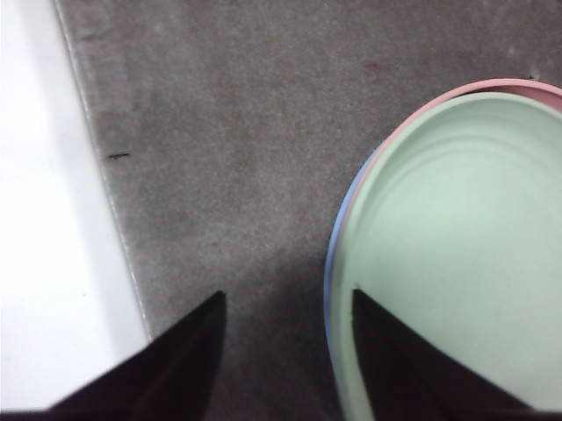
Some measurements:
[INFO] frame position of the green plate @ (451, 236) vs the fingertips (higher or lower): higher
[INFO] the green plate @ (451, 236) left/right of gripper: right
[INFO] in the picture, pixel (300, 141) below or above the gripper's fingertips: above
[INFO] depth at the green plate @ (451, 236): 20 cm
